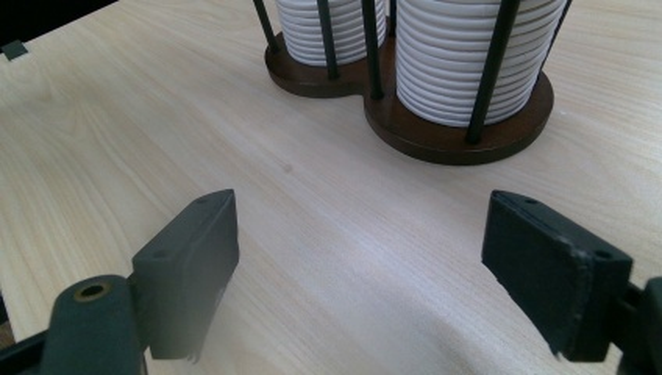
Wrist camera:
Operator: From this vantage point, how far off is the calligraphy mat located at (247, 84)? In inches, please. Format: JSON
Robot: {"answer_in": null}
Operator: Find any ribbed cup stacks. Give the pixel, then the depth in inches. Format: JSON
Robot: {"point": [475, 53], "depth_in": 5.8}
